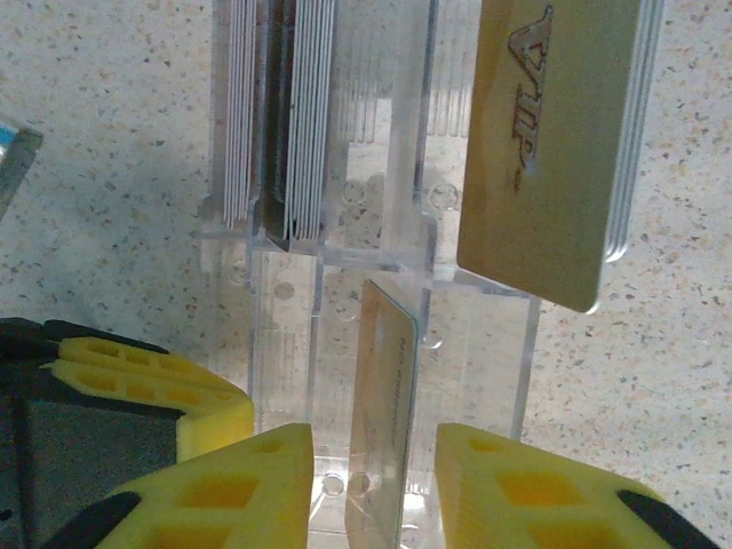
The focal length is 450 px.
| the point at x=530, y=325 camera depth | 19 cm |
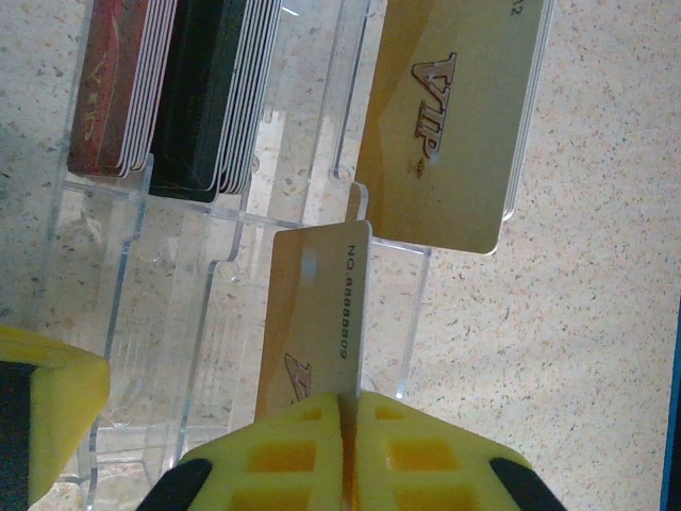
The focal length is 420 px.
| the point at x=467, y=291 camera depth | 25 cm |
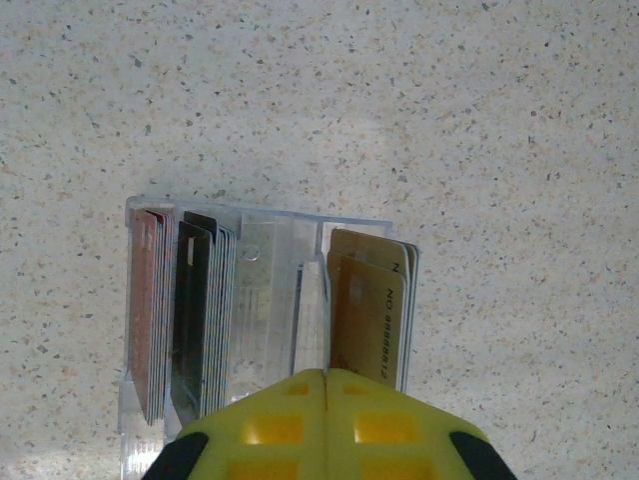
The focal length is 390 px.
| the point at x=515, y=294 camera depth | 24 cm |
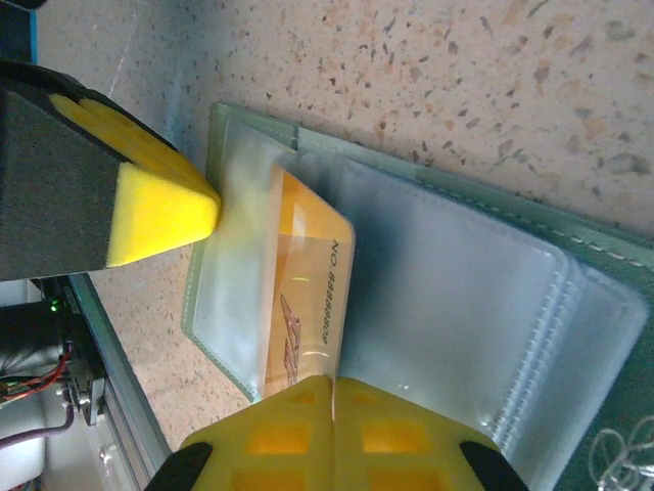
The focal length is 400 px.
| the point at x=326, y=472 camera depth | 6 cm |
